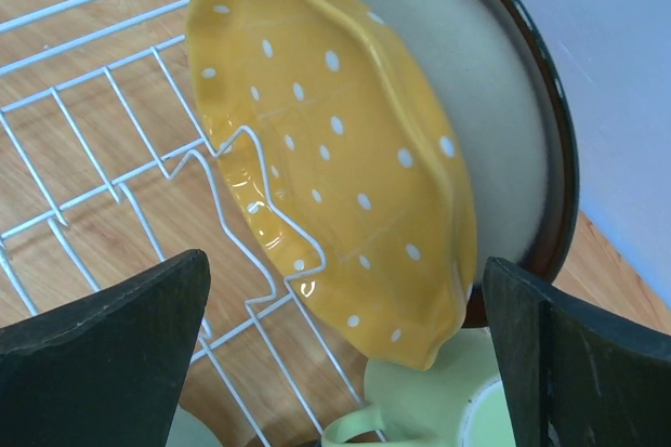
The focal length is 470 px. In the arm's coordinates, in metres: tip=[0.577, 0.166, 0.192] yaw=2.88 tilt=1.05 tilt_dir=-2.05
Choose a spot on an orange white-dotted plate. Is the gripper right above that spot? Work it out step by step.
Orange white-dotted plate: pixel (307, 75)
Where the gripper would land: (268, 268)
Offset right in the picture ≈ -0.006 m (measured in the arm's xy plane; from this camera angle, the point appears right of the landing spot)
Offset up in the picture ≈ 0.075 m
Picture right, in the arm's axes = (cos(yaw), sin(yaw)) = (cos(2.88), sin(2.88)) = (-0.966, 0.259)
Picture up, in the arm's axes = (-sin(yaw), cos(yaw)) = (-0.259, -0.966)
Move = offset right × picture right + offset up × picture up = -0.006 × (-0.966, 0.259) + 0.075 × (-0.259, -0.966) = (-0.014, -0.074) m
Target = tip + move = (0.577, 0.166) + (-0.014, -0.074) = (0.563, 0.092) m
Length of the move = √((-0.014)² + (-0.074)²) = 0.075 m
Lined up (within 0.02 m)? 0.075 ≥ 0.02, so no
